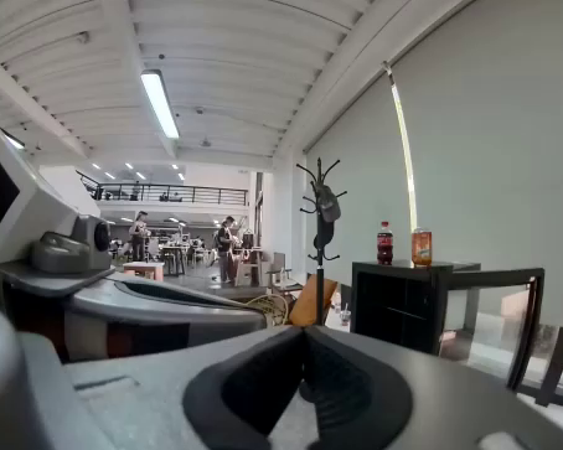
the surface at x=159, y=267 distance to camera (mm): 2858
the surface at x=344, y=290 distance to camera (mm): 1736
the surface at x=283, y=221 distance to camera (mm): 3069
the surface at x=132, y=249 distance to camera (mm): 2998
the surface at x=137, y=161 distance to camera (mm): 3003
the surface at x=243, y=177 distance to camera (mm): 4575
